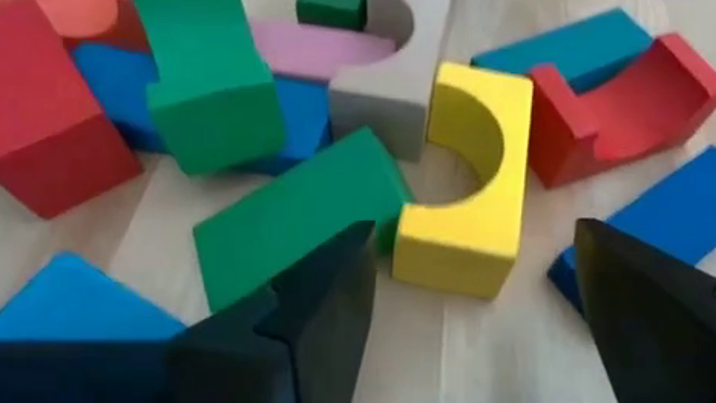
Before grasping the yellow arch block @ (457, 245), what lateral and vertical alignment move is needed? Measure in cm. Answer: left: 0.4 cm / down: 0.6 cm
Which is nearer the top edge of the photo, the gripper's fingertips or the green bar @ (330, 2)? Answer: the green bar @ (330, 2)
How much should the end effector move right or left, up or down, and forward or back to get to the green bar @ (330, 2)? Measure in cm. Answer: left: 4.7 cm / up: 4.3 cm / forward: 9.7 cm
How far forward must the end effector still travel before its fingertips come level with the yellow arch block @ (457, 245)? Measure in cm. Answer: approx. 0.7 cm
